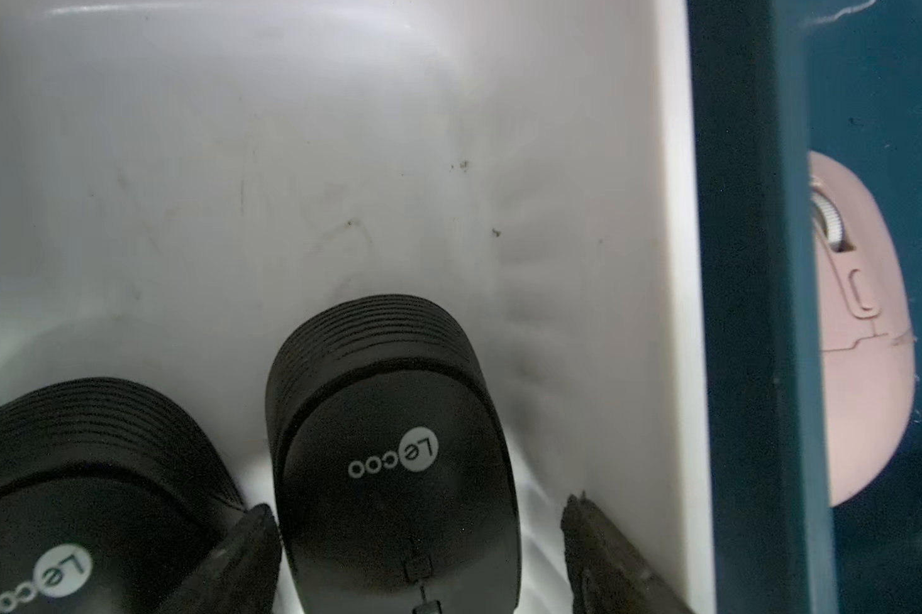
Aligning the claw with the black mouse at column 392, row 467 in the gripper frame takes 7 mm to the left and 15 mm up.
